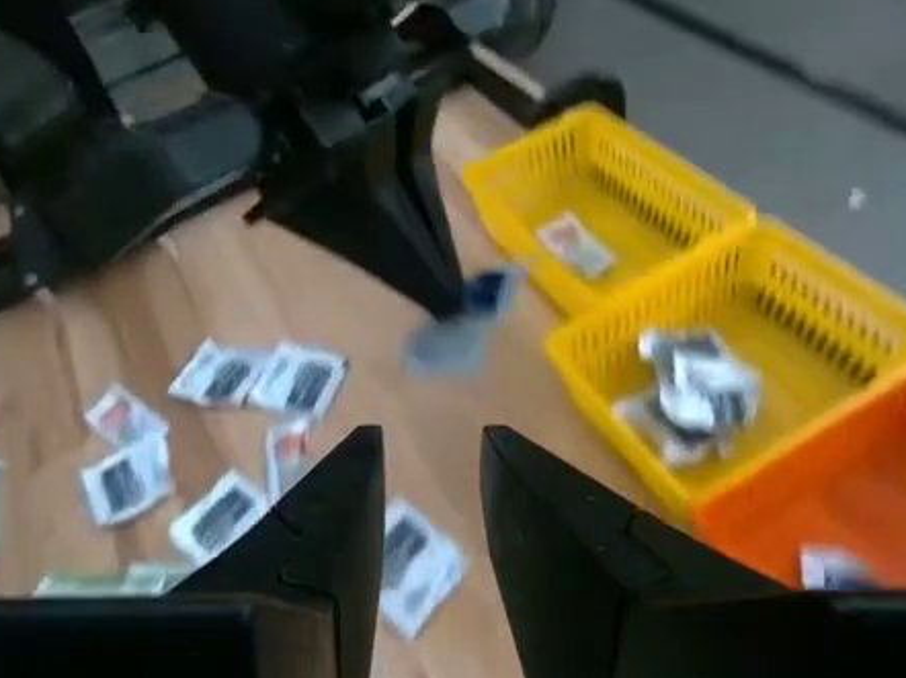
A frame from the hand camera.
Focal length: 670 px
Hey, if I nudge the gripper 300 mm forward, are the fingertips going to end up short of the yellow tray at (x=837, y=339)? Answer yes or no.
no

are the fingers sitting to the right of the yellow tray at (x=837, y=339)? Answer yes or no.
no

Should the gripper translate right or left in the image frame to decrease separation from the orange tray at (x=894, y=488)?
right

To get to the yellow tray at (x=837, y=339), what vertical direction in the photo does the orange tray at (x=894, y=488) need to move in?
up

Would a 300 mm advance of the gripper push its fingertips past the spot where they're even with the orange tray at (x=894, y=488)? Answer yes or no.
yes

